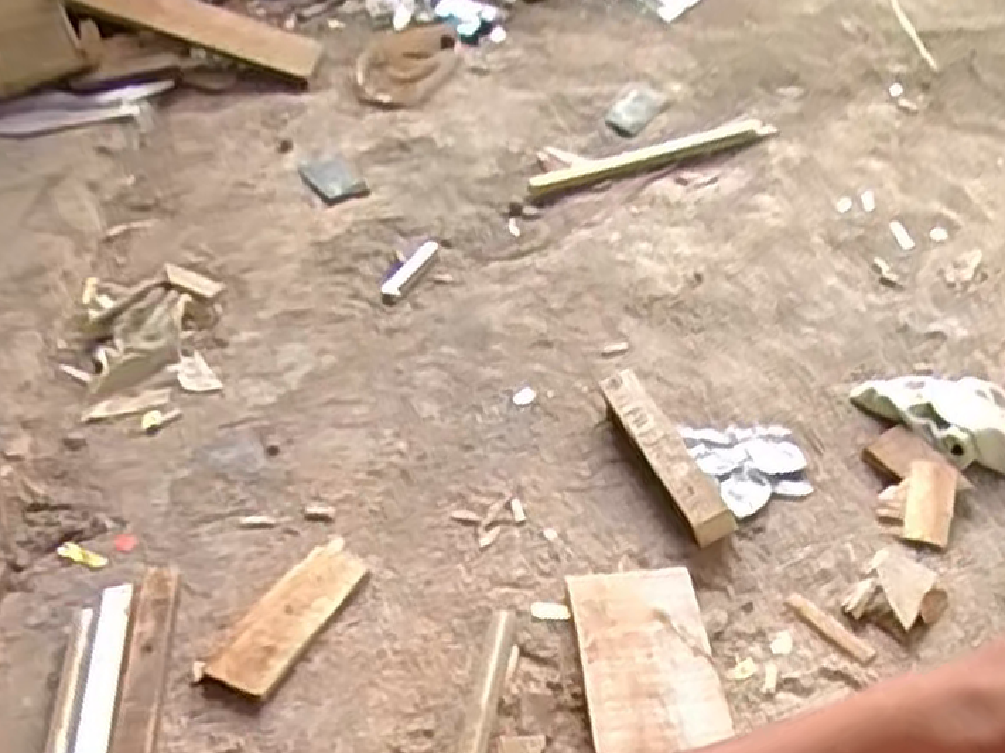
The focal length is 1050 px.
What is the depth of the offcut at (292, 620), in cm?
98.3
